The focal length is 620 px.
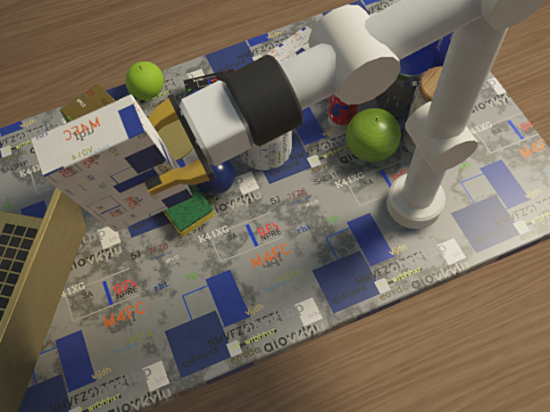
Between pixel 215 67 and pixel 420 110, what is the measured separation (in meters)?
0.445

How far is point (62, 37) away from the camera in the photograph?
2.316 metres

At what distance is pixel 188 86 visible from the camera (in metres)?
1.040

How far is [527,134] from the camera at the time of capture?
101.6 cm

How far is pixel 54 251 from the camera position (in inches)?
31.62

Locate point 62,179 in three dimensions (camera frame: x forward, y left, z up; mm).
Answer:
(500, 174, 22)

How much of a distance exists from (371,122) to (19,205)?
569 mm

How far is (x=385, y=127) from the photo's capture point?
93.9 cm

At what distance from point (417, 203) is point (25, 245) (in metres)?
0.588

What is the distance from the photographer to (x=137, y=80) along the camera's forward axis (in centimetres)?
101.6

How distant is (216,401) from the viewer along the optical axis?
1700 millimetres

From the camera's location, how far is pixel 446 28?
0.560m

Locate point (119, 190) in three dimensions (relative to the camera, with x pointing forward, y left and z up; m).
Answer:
(0.563, 0.143, 0.014)

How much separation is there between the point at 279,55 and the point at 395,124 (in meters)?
0.236

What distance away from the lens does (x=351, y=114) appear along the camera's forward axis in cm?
99.2

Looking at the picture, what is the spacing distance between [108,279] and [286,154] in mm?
333

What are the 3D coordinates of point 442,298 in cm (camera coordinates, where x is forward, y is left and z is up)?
(182.3, -48.3, -26.7)
